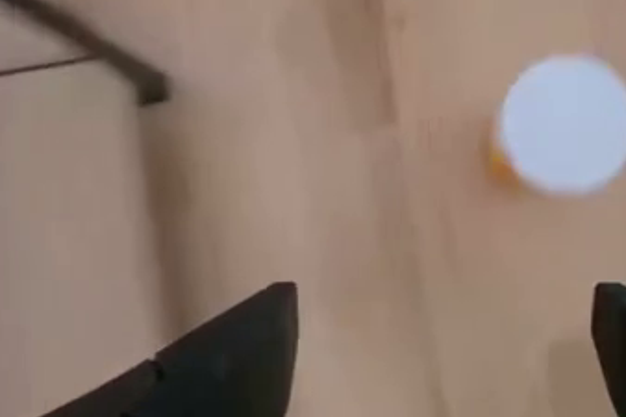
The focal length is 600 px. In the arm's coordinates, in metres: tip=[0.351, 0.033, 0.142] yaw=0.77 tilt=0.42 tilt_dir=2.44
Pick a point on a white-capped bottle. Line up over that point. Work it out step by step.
White-capped bottle: pixel (567, 125)
Spot straight below the gripper: (435, 267)
Offset right in the picture ≈ 0.041 m
Offset up in the picture ≈ 0.048 m
Picture right, in the arm's axes = (cos(yaw), sin(yaw)) = (cos(0.77), sin(0.77)) = (0.718, 0.696)
Picture up, in the arm's axes = (-sin(yaw), cos(yaw)) = (-0.696, 0.718)
Move = offset right × picture right + offset up × picture up = 0.041 × (0.718, 0.696) + 0.048 × (-0.696, 0.718) = (-0.004, 0.063) m
New position = tip + move = (0.351, 0.033) + (-0.004, 0.063) = (0.347, 0.096) m
Length of the move = √((-0.004)² + 0.063²) = 0.063 m
Already lined up (within 0.02 m)? 0.063 ≥ 0.02, so no
